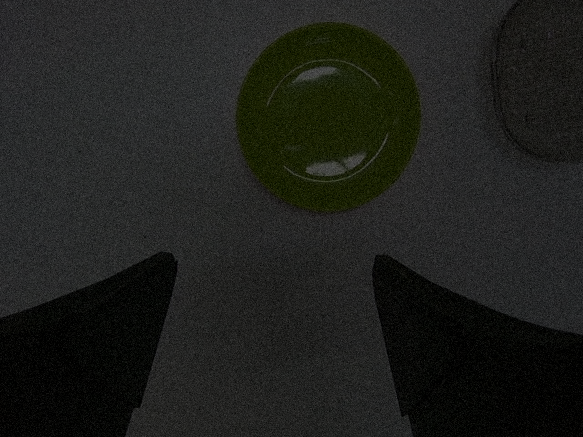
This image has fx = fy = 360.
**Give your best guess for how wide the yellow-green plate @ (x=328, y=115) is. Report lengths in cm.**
15.5 centimeters.

